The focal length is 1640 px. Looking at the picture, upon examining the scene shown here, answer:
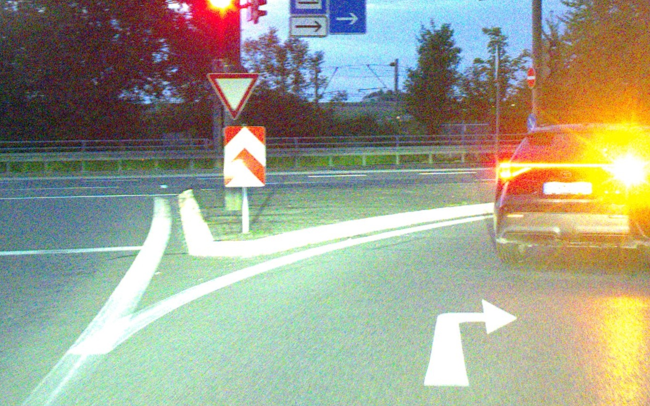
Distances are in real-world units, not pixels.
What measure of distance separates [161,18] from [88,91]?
4.19 m

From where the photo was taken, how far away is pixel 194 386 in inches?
391

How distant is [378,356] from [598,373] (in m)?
1.51

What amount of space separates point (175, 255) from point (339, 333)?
7454 mm

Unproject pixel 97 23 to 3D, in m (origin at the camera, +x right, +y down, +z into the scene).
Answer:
(-8.63, -6.76, 61.99)

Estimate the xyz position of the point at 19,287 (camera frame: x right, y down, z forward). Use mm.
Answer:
(-3061, 846, 16493)

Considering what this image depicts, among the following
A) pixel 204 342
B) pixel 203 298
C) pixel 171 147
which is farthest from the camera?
pixel 171 147

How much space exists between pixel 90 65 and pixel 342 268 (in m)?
46.3

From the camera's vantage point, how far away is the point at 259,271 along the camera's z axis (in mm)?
17423

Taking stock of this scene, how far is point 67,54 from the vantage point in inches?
2472

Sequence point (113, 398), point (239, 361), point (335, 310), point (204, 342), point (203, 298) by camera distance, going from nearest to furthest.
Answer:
1. point (113, 398)
2. point (239, 361)
3. point (204, 342)
4. point (335, 310)
5. point (203, 298)

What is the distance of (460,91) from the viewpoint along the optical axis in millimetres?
74884

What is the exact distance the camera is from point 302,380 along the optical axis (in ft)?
33.8

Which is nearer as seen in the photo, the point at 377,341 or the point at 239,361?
the point at 239,361

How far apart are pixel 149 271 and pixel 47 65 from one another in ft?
150

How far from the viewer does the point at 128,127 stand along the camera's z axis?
63.7 meters

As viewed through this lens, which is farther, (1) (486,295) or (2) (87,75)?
(2) (87,75)

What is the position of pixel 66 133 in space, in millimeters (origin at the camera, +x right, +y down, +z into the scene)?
(-10008, -2694, 63573)

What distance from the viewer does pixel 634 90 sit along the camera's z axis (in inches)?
2773

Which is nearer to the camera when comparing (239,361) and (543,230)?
(239,361)

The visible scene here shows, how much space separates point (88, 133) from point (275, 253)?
44805mm

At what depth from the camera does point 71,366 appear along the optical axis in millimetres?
10754

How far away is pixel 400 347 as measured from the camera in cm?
1187
